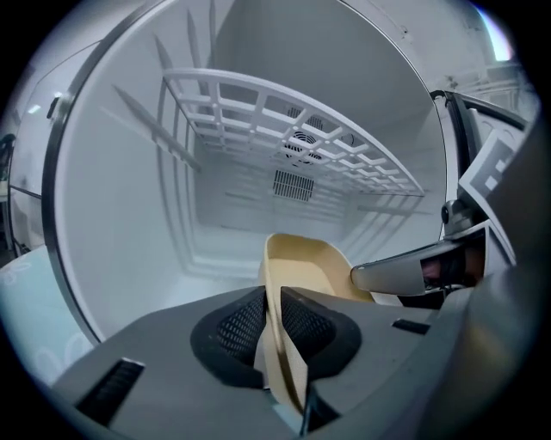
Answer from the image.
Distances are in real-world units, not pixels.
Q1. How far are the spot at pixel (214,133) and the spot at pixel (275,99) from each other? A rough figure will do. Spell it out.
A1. Nineteen centimetres.

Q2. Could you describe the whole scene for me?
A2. A wide, fisheye view looks into a white, mostly empty fridge-like compartment with a grid shelf and ridged side walls. In the foreground, a gripper with dark, textured pads holds the edge of a tan container. Another metallic and dark device is on the right, near the container's far side.

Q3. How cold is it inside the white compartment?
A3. Can't tell from the photo.

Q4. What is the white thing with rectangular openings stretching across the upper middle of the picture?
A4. A white grid shelf.

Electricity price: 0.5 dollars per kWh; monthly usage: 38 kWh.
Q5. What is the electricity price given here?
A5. The electricity price is 0.5 dollars per kWh.

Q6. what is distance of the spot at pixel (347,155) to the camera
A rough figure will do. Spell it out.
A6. Twelve centimetres.

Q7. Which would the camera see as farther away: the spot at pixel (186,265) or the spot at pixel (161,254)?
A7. The spot at pixel (186,265).

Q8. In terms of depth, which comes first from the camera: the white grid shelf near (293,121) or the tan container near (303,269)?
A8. The white grid shelf.

